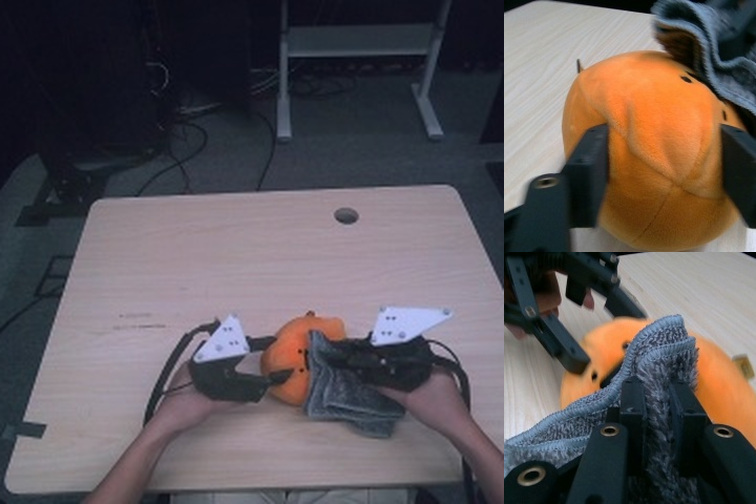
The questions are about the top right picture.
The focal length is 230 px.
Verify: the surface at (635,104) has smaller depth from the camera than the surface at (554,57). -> Yep.
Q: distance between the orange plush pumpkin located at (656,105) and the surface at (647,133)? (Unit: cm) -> 2.5 cm.
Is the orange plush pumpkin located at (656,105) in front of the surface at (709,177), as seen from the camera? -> Nope.
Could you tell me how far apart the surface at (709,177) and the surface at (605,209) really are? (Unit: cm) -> 4.4 cm.
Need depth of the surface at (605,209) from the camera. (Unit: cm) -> 9.5 cm.
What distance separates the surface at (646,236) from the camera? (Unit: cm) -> 9.1 cm.
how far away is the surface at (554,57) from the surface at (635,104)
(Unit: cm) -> 29.4 cm.
